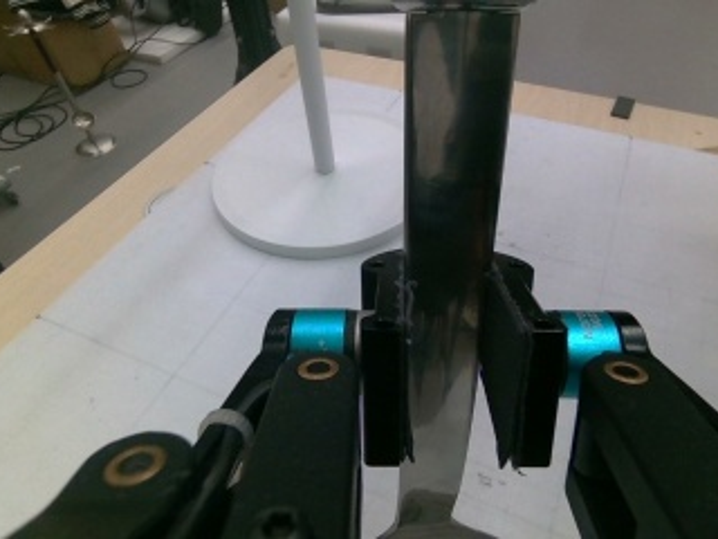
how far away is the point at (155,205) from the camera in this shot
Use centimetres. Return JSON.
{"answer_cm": 45.9}

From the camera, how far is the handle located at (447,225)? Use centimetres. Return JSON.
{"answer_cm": 8.7}

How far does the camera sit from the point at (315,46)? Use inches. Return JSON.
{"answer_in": 14.7}

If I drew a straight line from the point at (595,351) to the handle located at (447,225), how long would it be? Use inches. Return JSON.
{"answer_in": 1.3}

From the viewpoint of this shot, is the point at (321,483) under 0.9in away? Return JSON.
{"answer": false}

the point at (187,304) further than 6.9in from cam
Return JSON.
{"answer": true}

